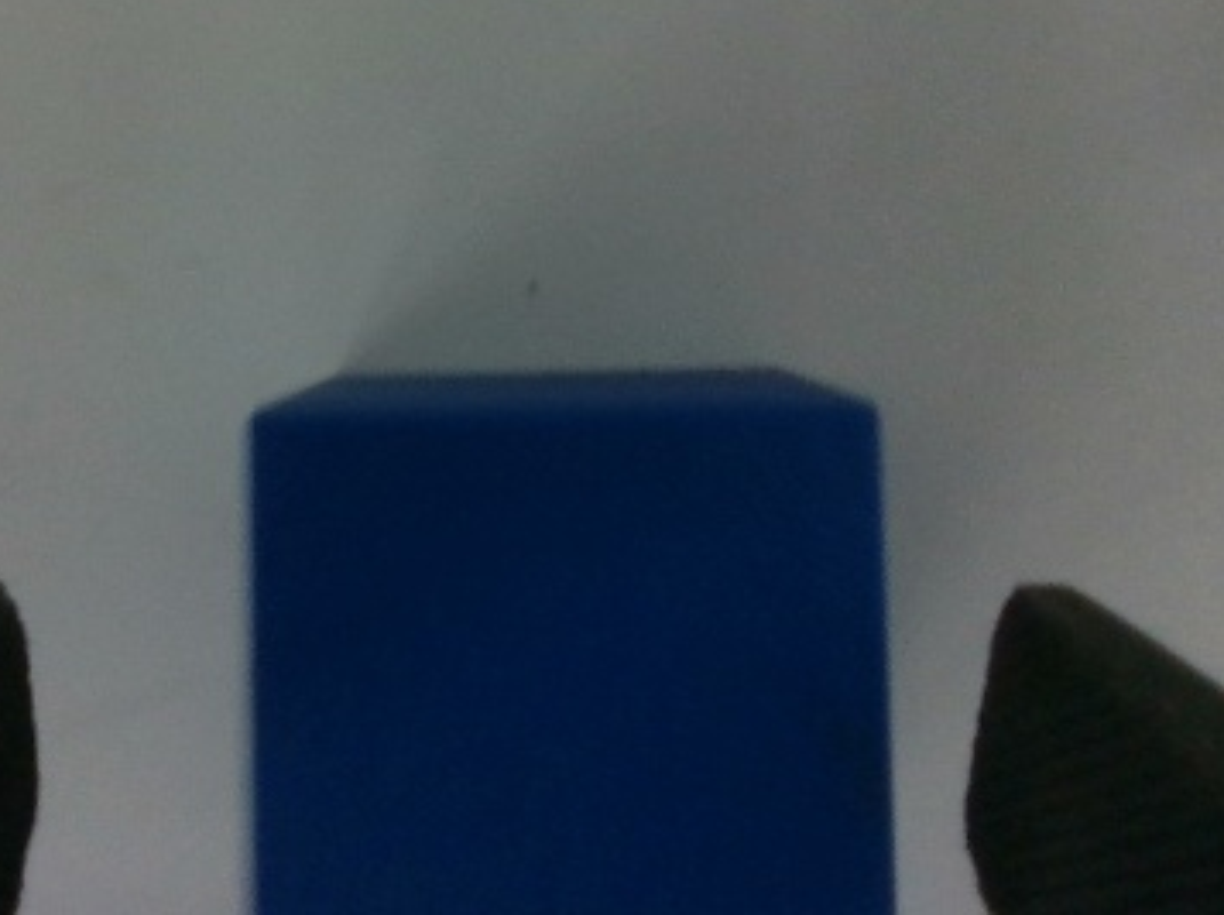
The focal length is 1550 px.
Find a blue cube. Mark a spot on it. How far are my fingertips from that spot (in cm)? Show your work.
Where the fingertips would meet: at (488, 724), depth ≈ 11.9 cm
Blue cube: at (570, 594), depth ≈ 12.3 cm
Forward = object depth - fingertip depth = 12.3 - 11.9 = 0.4 cm
Right of the fingertips ≈ 0.7 cm
Down from the fingertips ≈ -0.9 cm
Total distance = sqrt(forward^2 + right^2 + down^2) = sqrt(0.4^2 + 0.7^2 + (-0.9)^2) = 1.2 cm
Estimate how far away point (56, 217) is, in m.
0.173
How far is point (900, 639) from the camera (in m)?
0.167
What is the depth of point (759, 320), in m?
0.167
